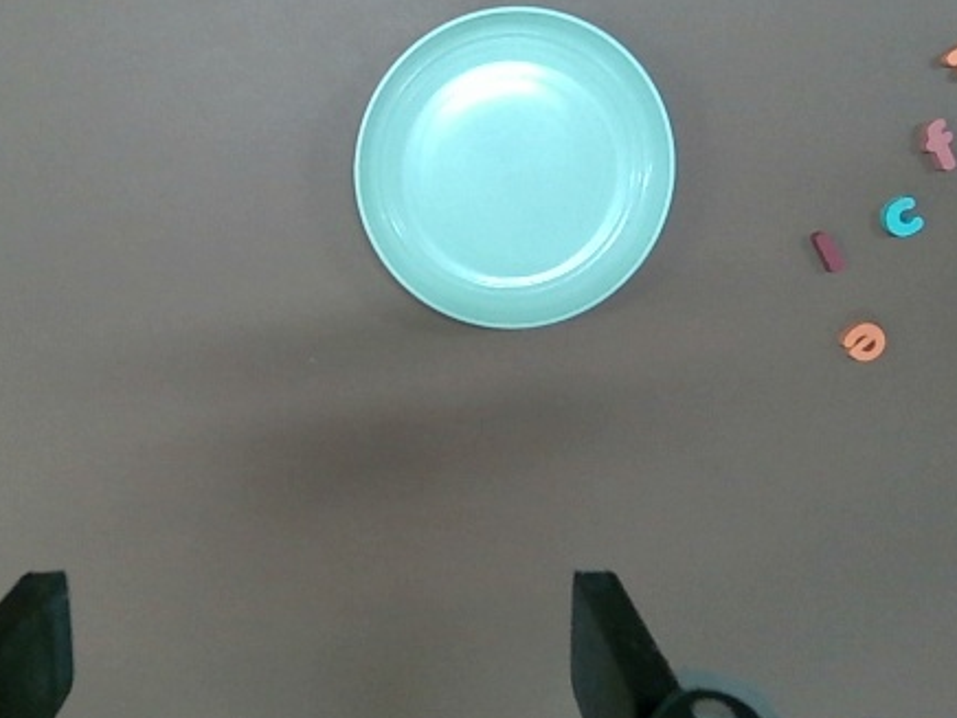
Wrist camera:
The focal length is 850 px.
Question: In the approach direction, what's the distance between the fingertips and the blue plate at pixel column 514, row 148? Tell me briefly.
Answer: Approximately 38.7cm.

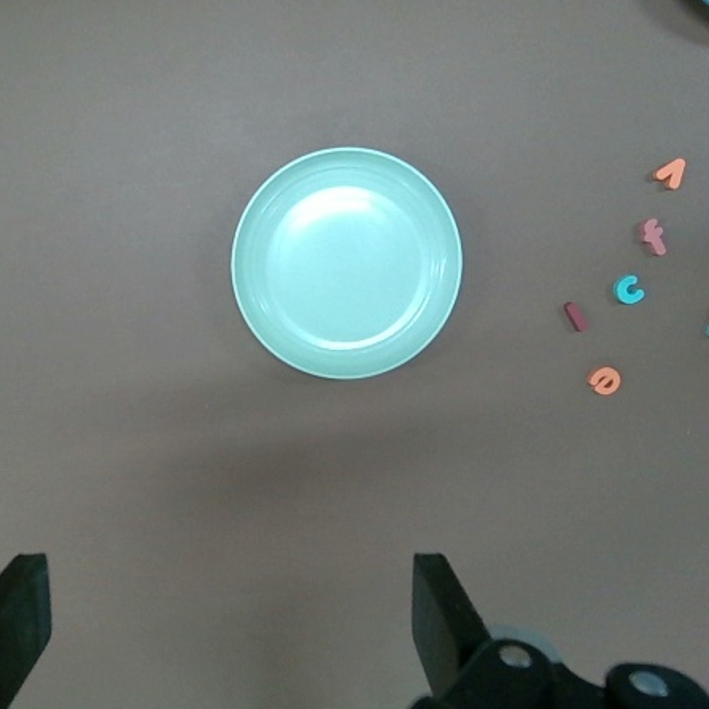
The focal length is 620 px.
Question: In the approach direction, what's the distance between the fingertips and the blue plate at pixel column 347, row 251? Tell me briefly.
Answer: Approximately 39.0cm.

